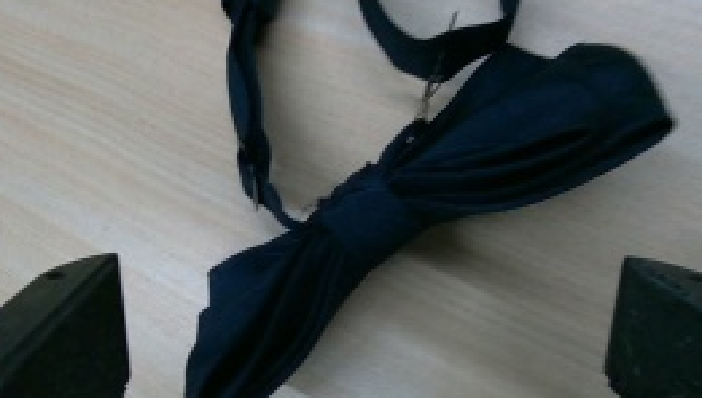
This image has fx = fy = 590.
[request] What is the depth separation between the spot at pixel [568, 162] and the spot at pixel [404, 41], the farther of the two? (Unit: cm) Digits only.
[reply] 3.9
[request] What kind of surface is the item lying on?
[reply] A light surface with wood grain
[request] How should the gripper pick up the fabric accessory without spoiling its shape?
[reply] Gently, by its gathered middle
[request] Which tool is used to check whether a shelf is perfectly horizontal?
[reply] A spirit level
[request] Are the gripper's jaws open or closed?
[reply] The jaws are open, with a wide gap between them.
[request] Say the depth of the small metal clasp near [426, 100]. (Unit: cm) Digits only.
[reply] 14.7
